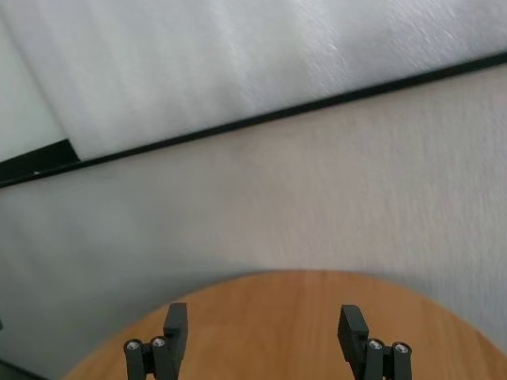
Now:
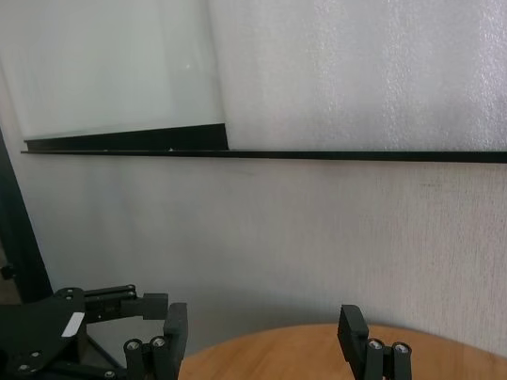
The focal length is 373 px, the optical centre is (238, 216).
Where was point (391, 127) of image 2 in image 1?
[190, 111]
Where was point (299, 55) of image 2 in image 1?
[101, 64]
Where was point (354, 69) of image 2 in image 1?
[145, 68]
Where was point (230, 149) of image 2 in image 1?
[81, 160]
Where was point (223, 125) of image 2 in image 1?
[67, 140]
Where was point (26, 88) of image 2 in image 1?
out of view
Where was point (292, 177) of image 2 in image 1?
[140, 171]
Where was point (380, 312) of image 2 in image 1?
[246, 265]
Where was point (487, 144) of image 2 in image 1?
[256, 109]
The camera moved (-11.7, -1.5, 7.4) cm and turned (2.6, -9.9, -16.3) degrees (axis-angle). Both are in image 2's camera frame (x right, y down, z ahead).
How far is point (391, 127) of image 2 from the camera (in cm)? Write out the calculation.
In image 1: (190, 111)
Lens distortion: small
With the camera's turn undone = (190, 111) rotated by (-2.6, 9.9, 16.3) degrees = (283, 129)
Shift in x = 283 - 391 = -108 px
Pixels from centre = 283 - 238 = 45 px
Depth = (focal length × move right - pixels from centre × move ahead) / shift = (373 × (-11.7) - 45 × 7.4) / (-108) = (-4364.1 - 333) / (-108) = -4697.1 / (-108) = 43.5 cm
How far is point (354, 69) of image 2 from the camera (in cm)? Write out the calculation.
In image 1: (145, 68)
Lens distortion: small
With the camera's turn undone = (145, 68) rotated by (-2.6, 9.9, 16.3) degrees = (252, 79)
Shift in x = 252 - 354 = -102 px
Pixels from centre = 252 - 238 = 14 px
Depth = (focal length × move right - pixels from centre × move ahead) / shift = (373 × (-11.7) - 14 × 7.4) / (-102) = (-4364.1 - 103.6) / (-102) = -4467.7 / (-102) = 43.8 cm
